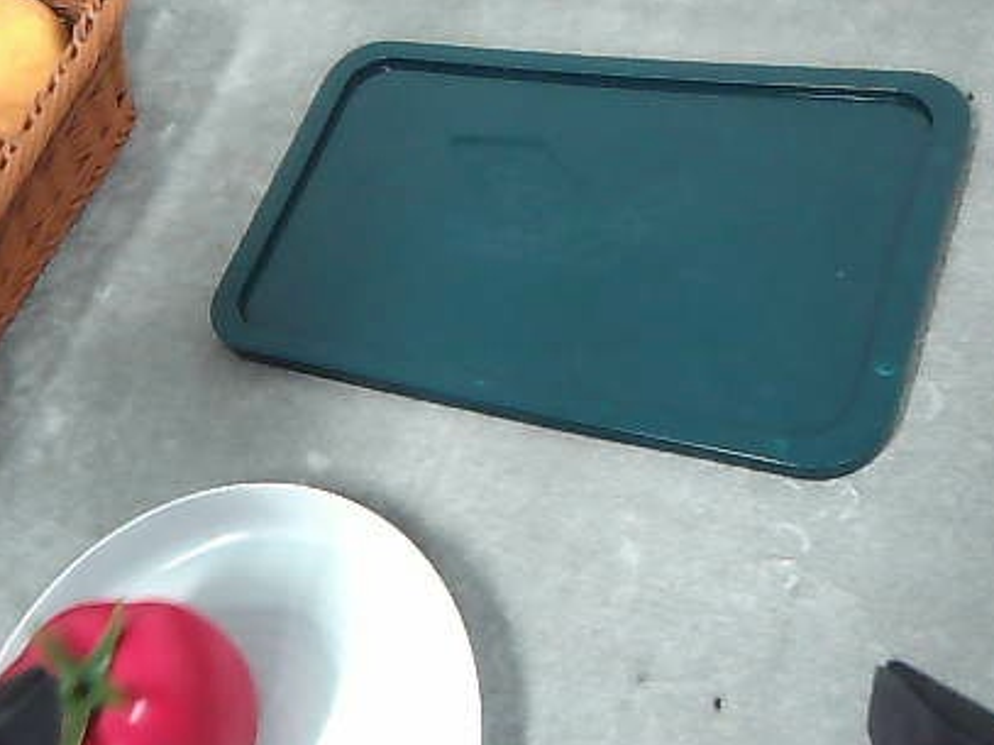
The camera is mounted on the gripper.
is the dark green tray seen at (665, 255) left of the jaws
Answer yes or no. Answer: no
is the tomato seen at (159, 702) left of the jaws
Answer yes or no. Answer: yes
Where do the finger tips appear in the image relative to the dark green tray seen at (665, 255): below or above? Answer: below
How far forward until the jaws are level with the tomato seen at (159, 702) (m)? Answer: 0.159 m
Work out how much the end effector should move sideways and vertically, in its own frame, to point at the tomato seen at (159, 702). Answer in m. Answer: left 0.086 m, down 0.110 m
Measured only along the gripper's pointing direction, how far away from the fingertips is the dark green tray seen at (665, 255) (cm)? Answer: 29.2 cm
